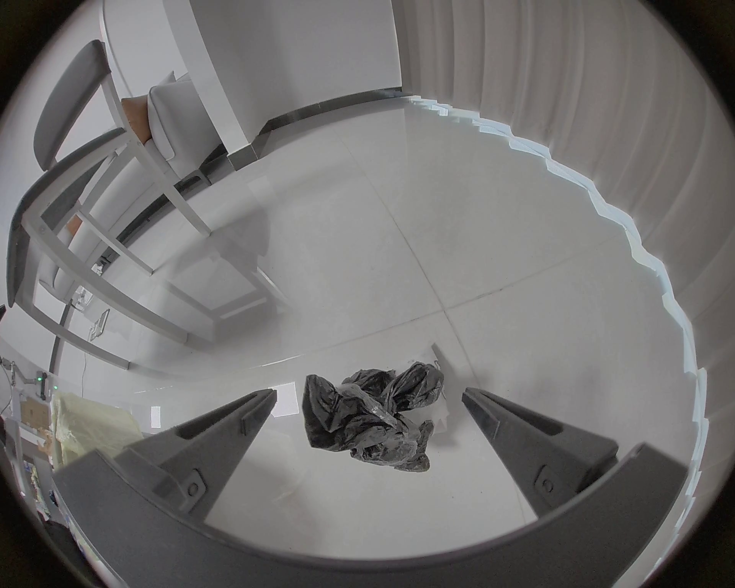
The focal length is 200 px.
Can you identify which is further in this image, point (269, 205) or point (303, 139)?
point (303, 139)

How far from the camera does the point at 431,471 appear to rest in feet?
0.615

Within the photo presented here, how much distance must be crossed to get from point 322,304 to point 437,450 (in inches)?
10.86

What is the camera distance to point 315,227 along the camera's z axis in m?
0.441

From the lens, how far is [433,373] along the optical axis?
109mm

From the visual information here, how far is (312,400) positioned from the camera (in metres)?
0.089

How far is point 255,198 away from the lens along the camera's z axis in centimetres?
59.3

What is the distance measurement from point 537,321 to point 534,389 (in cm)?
10.7

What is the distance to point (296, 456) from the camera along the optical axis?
0.217 meters

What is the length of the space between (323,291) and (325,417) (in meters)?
0.268

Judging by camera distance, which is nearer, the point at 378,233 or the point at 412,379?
the point at 412,379

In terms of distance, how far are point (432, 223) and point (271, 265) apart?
35.4cm

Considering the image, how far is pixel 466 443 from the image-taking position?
197 millimetres

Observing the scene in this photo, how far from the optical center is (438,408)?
0.227 metres

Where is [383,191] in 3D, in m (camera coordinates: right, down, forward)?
(0.042, -0.264, 0.476)

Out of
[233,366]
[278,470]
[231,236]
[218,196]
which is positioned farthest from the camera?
[218,196]

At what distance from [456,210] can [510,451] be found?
45.2cm

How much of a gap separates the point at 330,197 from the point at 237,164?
775 mm

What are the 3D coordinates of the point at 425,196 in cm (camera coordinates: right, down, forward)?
(14.2, -23.8, 44.2)

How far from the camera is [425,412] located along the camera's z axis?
0.743 ft

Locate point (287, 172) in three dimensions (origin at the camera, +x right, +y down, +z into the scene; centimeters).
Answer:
(-30.1, -46.0, 65.2)

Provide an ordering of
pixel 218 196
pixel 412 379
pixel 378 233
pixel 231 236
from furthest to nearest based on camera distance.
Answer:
pixel 218 196 > pixel 231 236 > pixel 378 233 > pixel 412 379
